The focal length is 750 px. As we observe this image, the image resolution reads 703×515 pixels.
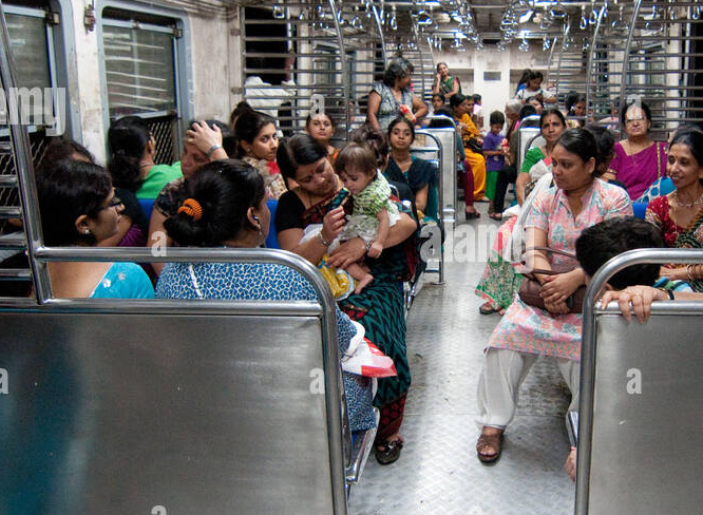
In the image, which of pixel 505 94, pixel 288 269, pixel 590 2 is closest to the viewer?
pixel 288 269

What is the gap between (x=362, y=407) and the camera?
2.75 m

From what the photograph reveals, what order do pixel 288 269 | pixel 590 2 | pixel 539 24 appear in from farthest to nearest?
pixel 539 24
pixel 590 2
pixel 288 269

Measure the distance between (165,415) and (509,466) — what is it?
5.57ft

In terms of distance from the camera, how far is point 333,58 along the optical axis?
26.4 ft

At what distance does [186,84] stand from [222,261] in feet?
15.8

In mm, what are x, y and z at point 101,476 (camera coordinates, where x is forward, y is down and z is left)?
(2140, 596, 661)

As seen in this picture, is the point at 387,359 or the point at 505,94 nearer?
the point at 387,359

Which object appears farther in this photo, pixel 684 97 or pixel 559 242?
pixel 684 97

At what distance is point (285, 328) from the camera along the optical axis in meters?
1.95

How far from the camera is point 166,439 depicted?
2081 millimetres

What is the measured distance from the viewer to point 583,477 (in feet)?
6.16

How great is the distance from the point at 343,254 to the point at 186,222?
90 centimetres

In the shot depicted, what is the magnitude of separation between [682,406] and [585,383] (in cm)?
27

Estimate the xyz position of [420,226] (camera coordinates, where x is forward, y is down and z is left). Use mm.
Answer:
(5099, -209, -482)

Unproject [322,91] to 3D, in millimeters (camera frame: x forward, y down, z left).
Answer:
(8432, -1801, 276)

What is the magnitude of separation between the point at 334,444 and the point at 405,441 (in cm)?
158

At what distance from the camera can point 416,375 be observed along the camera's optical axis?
434cm

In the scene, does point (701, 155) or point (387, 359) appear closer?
point (387, 359)

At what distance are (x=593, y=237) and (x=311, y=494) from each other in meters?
1.31

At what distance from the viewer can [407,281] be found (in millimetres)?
4002

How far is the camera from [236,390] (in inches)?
79.4

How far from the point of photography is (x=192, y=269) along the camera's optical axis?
2.45 meters
